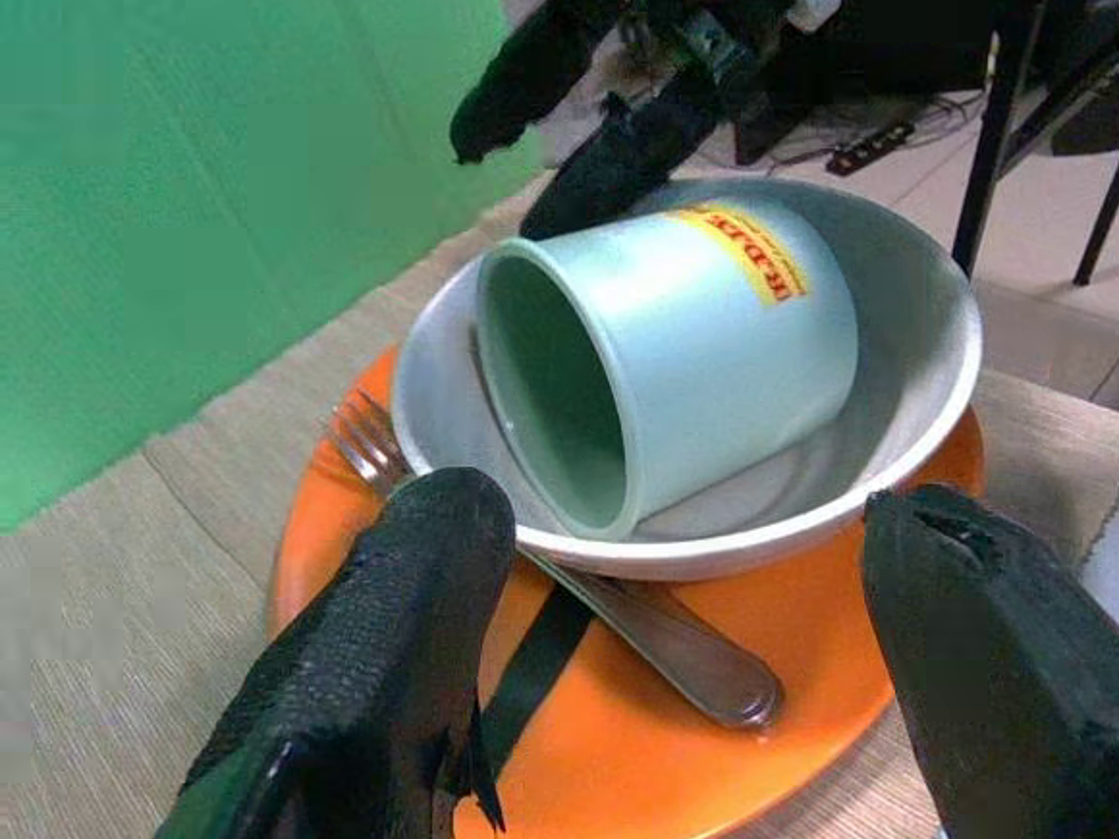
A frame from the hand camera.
The mug at (662, 348) measures 2.8 inches across.
Along its longest axis, the mug at (662, 348) measures 4.4 inches.
Seen from the camera, the mug at (662, 348) lies at a depth of 7.3 inches.
